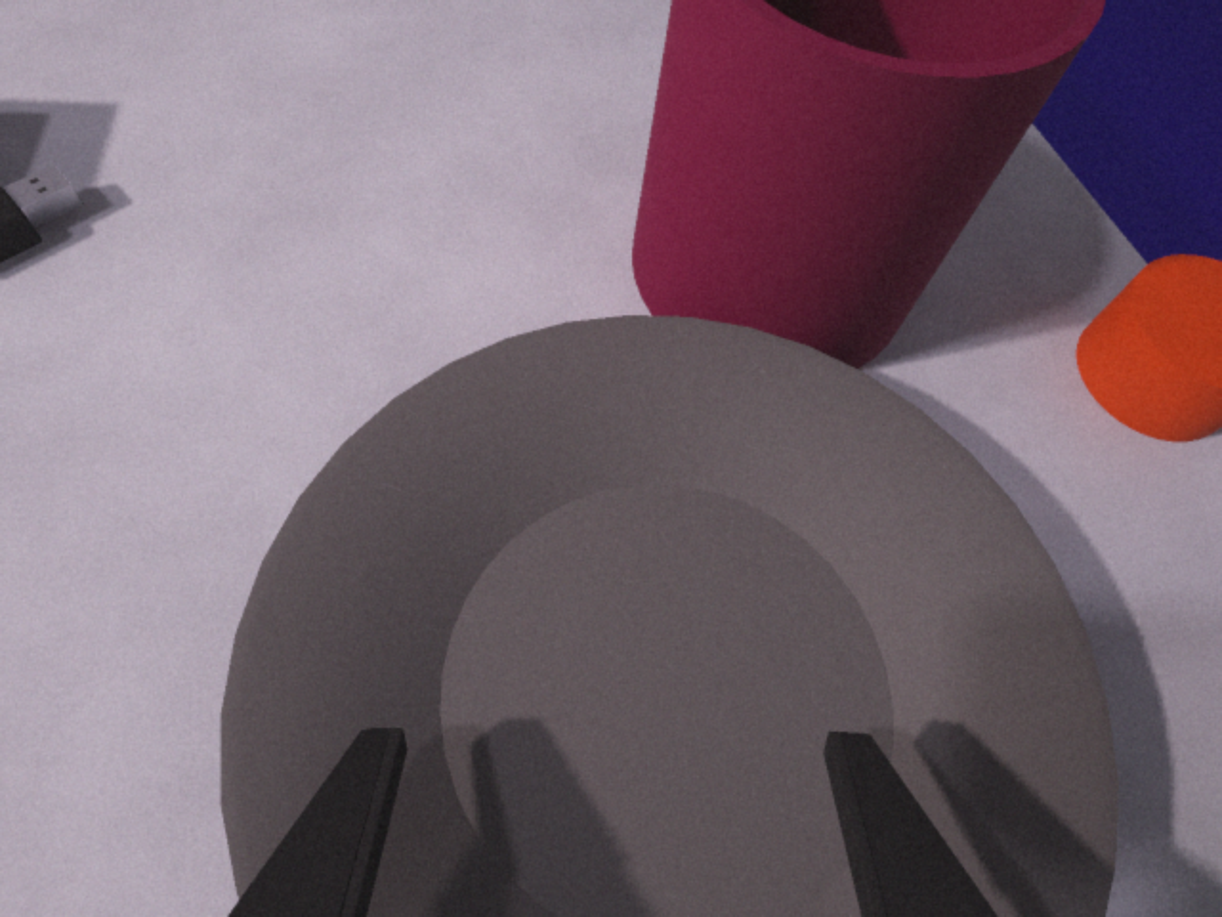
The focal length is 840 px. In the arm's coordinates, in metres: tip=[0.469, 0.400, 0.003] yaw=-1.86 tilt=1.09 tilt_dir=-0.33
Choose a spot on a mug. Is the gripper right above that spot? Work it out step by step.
Mug: pixel (833, 153)
Going straight down, the gripper lands at: (605, 756)
Offset right in the image ≈ 0.030 m
Offset up in the image ≈ 0.084 m
Image right, in the arm's axes = (cos(yaw), sin(yaw)) = (cos(-1.86), sin(-1.86)) = (-0.285, -0.958)
Image up, in the arm's axes = (-sin(yaw), cos(yaw)) = (0.958, -0.285)
Move = offset right * image right + offset up * image up = 0.030 * (-0.285, -0.958) + 0.084 * (0.958, -0.285) = (0.072, -0.053) m
New position = tip + move = (0.469, 0.400) + (0.072, -0.053) = (0.541, 0.347) m
Length of the move = sqrt(0.072^2 + (-0.053)^2) = 0.089 m
Lined up (within 0.02 m)? 0.089 >= 0.02, so no
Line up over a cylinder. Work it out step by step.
Cylinder: pixel (1159, 350)
Going straight down, the gripper lands at: (605, 756)
Offset right in the image ≈ 0.115 m
Offset up in the image ≈ 0.082 m
Image right, in the arm's axes = (cos(yaw), sin(yaw)) = (cos(-1.86), sin(-1.86)) = (-0.285, -0.958)
Image up, in the arm's axes = (-sin(yaw), cos(yaw)) = (0.958, -0.285)
Move = offset right * image right + offset up * image up = 0.115 * (-0.285, -0.958) + 0.082 * (0.958, -0.285) = (0.046, -0.134) m
New position = tip + move = (0.469, 0.400) + (0.046, -0.134) = (0.515, 0.266) m
Length of the move = sqrt(0.046^2 + (-0.134)^2) = 0.142 m
Already lined up (within 0.02 m)? 0.142 >= 0.02, so no
